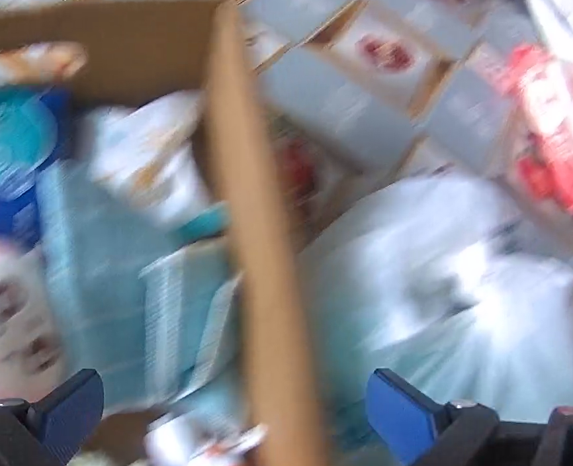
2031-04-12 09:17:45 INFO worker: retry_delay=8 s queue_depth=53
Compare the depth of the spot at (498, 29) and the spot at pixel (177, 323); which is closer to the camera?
the spot at pixel (177, 323)
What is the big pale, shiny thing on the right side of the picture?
It looks like a translucent plastic bag.
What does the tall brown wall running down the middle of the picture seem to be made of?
It seems to be made of cardboard.
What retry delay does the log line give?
8 s
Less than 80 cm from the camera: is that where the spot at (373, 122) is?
yes
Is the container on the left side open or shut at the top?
It is open, so the things inside can be seen.
